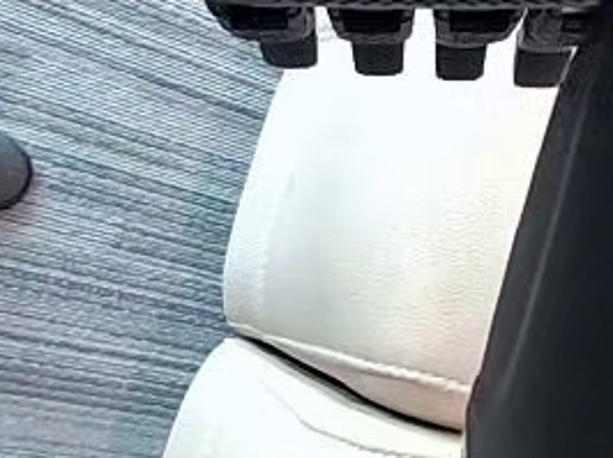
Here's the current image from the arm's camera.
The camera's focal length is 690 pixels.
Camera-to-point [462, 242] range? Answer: 27.8 cm
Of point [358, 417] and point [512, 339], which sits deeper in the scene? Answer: Point [358, 417]
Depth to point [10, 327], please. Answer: 58.6 cm
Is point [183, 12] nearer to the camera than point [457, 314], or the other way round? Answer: Point [457, 314]
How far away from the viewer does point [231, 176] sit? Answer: 62.8 cm
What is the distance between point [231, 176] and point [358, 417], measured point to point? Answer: 35.8 cm
